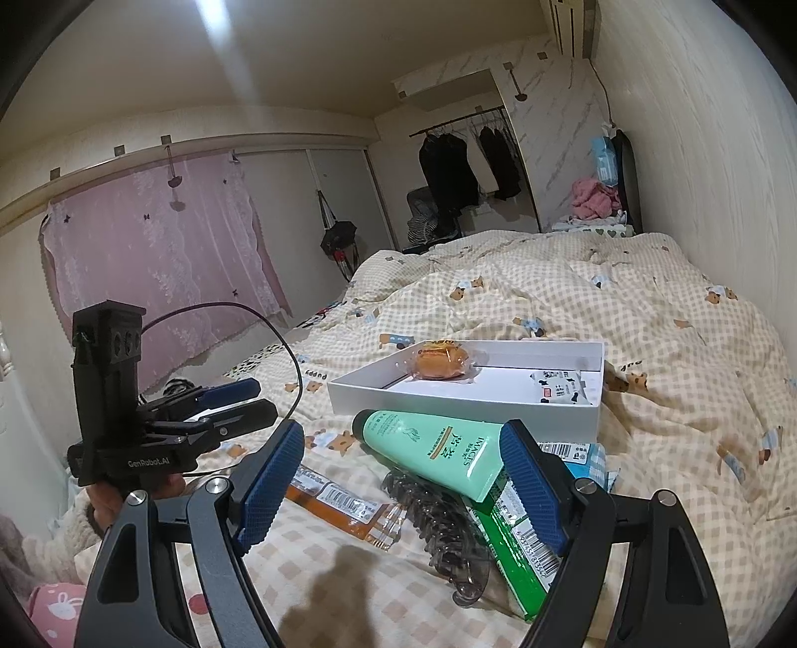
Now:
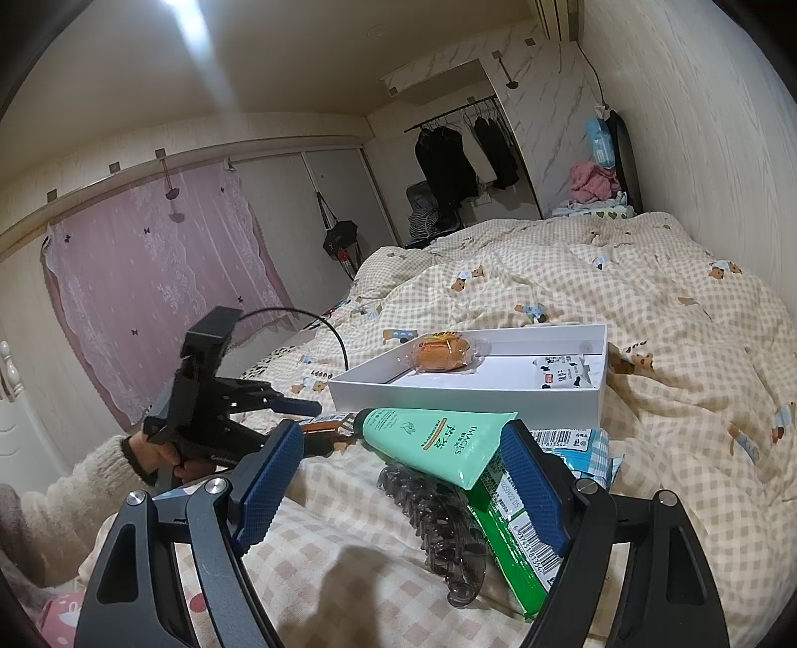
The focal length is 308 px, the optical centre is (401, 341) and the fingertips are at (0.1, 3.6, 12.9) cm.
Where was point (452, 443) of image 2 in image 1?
[459, 454]
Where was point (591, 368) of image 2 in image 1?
[587, 384]
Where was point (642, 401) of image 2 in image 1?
[635, 418]
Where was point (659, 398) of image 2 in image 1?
[652, 416]
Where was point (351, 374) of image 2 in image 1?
[350, 377]
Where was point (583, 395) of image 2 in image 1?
[580, 411]
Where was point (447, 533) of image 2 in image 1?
[449, 537]
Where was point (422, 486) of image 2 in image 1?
[427, 492]
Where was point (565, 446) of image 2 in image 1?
[565, 459]
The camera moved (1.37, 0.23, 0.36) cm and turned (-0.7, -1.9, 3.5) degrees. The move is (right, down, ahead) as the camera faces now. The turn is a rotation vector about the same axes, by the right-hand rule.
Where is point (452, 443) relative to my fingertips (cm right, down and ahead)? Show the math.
Match in image 1: (459, 454)
Lens distortion: too large to triangulate
Depth by eye ≈ 17.3 cm
Right of the camera ≈ 3.0 cm
Down from the camera ≈ 6.1 cm
Offset = (right, down, depth) − fingertips = (3.0, 6.1, 17.3) − (0.1, 3.6, 12.9) = (2.9, 2.5, 4.4) cm
If I closed now, would that point be between the fingertips? no
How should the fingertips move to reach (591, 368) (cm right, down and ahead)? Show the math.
Match in image 1: (587, 384)
Lens distortion: too large to triangulate
Depth by eye ≈ 28.7 cm
Right of the camera ≈ 20.5 cm
Down from the camera ≈ 2.9 cm
Offset = (right, down, depth) − fingertips = (20.5, 2.9, 28.7) − (0.1, 3.6, 12.9) = (20.4, -0.7, 15.8) cm
If I closed now, would that point be between the fingertips? no
